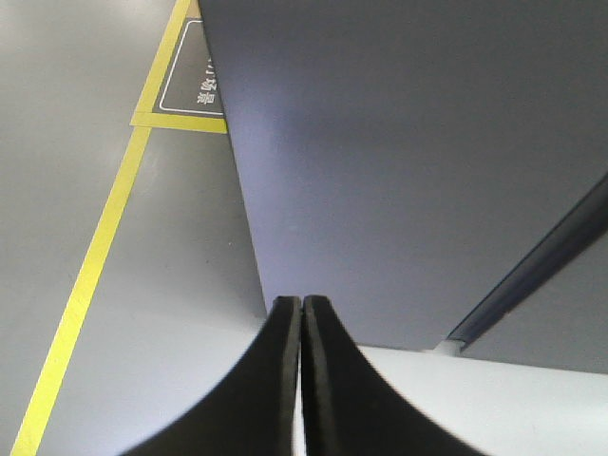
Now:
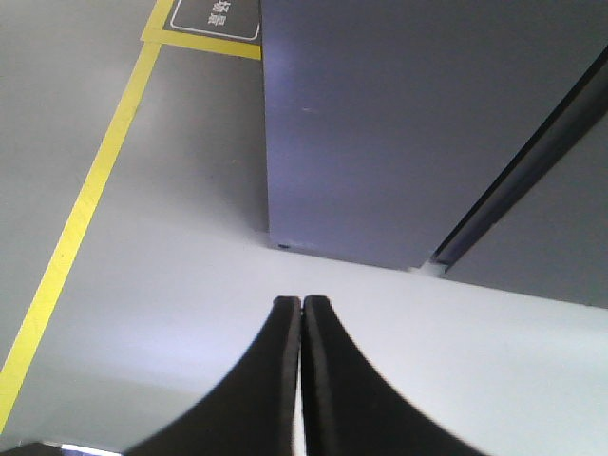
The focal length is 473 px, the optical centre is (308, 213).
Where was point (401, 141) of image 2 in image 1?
[398, 243]
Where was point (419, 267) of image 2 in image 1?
[433, 348]
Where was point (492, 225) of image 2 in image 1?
[506, 310]
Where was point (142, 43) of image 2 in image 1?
[132, 127]
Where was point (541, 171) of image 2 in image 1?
[552, 263]
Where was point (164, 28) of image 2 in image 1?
[154, 110]
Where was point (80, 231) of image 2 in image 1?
[73, 333]
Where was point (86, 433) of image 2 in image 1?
out of view
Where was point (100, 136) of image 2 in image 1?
[92, 227]
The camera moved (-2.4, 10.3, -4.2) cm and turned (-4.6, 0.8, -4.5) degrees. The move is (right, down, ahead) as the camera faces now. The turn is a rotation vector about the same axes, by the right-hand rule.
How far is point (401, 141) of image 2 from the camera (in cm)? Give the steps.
Same point in image 1: (398, 243)
Lens distortion: small
Corrected for the turn = (398, 243) rotated by (4.6, -0.8, 4.5) degrees = (390, 212)
Shift in y = 212 - 141 = 71 px
Pixels from centre = 212 - 213 = -1 px
Depth = (focal length × move down - pixels from centre × move ahead) / shift = (473 × 10.3 - (-1) × (-4.2)) / 71 = (4871.9 - 4.2) / 71 = 4867.7 / 71 = 68.6 cm
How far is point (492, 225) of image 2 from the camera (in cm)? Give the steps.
Same point in image 1: (506, 310)
Lens distortion: small
Corrected for the turn = (506, 310) rotated by (4.6, -0.8, 4.5) degrees = (489, 285)
Shift in y = 285 - 225 = 60 px
Pixels from centre = 285 - 213 = 72 px
Depth = (focal length × move down - pixels from centre × move ahead) / shift = (473 × 10.3 - 72 × (-4.2)) / 60 = (4871.9 - (-302.4)) / 60 = 5174.3 / 60 = 86.2 cm
